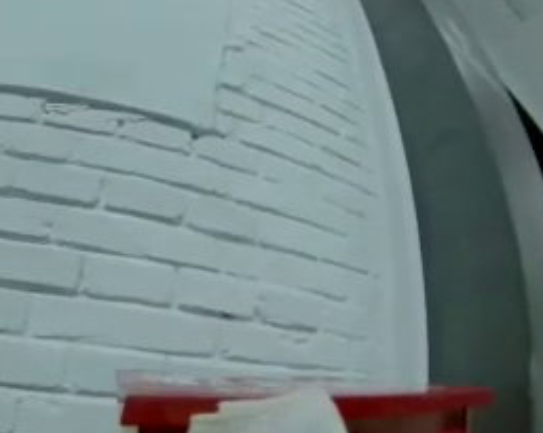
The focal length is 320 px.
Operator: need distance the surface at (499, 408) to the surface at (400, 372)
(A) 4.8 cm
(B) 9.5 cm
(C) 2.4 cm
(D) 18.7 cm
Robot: D
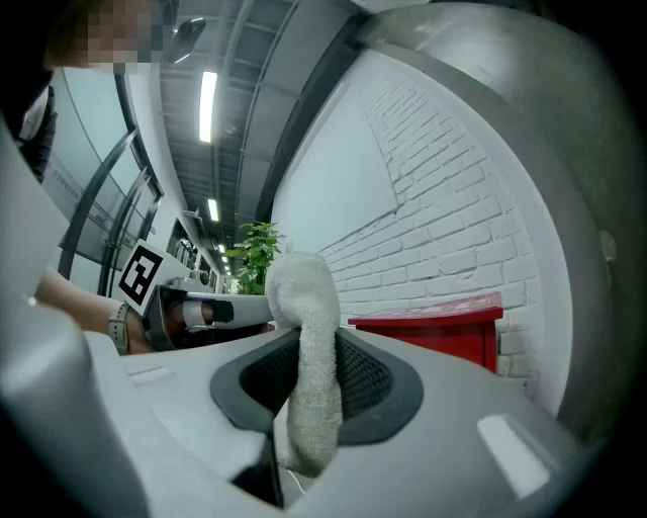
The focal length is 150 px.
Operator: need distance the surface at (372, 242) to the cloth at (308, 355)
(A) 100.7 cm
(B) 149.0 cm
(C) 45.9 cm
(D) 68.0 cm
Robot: D
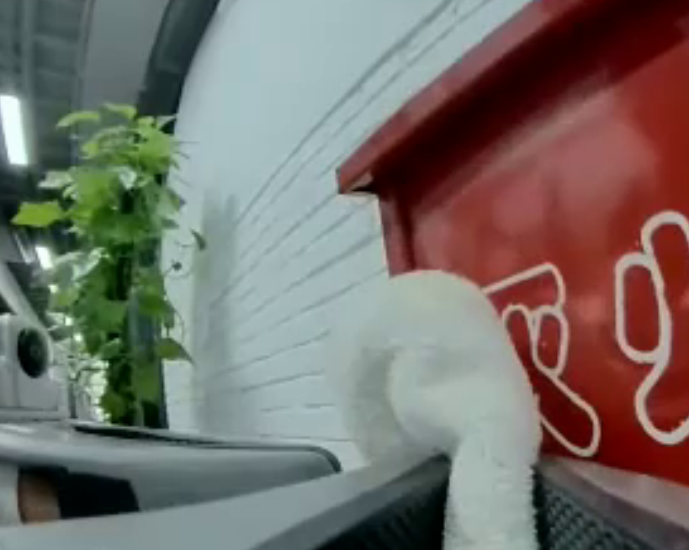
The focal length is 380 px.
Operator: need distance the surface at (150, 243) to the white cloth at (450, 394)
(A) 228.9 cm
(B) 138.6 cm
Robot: B
